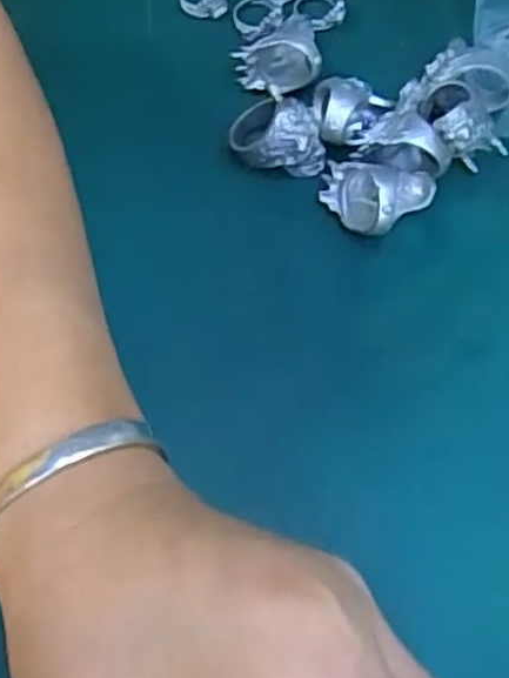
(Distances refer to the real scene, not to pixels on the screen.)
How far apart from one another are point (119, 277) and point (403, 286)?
102 millimetres

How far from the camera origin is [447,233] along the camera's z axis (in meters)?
0.305

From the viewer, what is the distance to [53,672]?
0.175 m

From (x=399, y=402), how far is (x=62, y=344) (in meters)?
0.122

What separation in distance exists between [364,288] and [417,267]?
0.022 meters

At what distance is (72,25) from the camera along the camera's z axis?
0.326 m

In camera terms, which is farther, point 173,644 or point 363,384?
point 363,384

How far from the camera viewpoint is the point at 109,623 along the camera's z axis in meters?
0.173

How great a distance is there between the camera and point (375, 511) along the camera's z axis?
0.272 metres

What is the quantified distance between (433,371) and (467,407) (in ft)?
0.050

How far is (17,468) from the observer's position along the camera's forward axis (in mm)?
196

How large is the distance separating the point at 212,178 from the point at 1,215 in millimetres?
101

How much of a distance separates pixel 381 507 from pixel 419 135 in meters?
0.125

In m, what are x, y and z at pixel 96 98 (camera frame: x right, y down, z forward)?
(-0.064, -0.098, 0.312)

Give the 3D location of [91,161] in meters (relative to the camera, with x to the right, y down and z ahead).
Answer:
(-0.063, -0.069, 0.302)

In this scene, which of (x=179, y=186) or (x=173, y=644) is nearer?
(x=173, y=644)

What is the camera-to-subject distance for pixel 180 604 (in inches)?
6.74

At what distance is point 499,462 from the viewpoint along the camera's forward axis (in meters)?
0.280

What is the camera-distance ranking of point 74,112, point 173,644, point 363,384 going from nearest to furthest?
point 173,644
point 363,384
point 74,112

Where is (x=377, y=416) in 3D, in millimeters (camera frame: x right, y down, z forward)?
(40, 23, 280)

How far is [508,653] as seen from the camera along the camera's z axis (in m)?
0.266

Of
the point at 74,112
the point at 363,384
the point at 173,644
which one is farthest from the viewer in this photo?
the point at 74,112
